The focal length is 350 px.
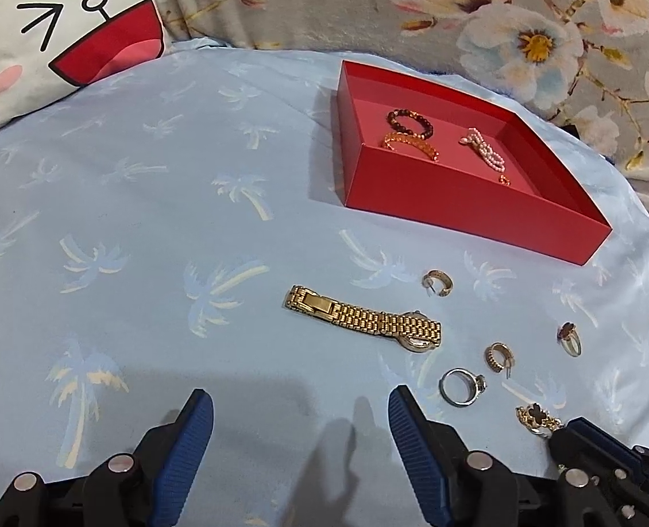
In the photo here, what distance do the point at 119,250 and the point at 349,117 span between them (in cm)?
19.5

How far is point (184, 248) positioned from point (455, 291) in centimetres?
16.0

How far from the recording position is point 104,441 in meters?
0.105

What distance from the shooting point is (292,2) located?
1.436ft

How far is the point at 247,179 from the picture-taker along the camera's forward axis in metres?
0.242

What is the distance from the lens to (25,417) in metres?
0.099

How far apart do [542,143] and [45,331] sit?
48.1cm

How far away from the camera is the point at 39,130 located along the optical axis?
26.4 cm

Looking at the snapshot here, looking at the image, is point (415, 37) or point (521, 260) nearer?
point (521, 260)

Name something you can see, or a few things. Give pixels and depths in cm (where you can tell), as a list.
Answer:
- red box (442, 197): 23.1 cm
- cat-face pillow (34, 37)
- gold watch (364, 321): 17.1 cm
- orange bracelet (411, 141)
- floral blanket (528, 2)

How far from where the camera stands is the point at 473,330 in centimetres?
18.6

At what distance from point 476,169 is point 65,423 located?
0.395 meters

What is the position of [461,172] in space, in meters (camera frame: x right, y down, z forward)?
(0.090, -0.061, 0.215)

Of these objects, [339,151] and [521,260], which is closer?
[521,260]

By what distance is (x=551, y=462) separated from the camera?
0.441 ft

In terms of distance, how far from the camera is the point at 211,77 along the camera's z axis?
363mm

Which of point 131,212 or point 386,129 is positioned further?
point 386,129

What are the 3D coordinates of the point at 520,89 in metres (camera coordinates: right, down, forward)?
(0.347, -0.314, 0.500)
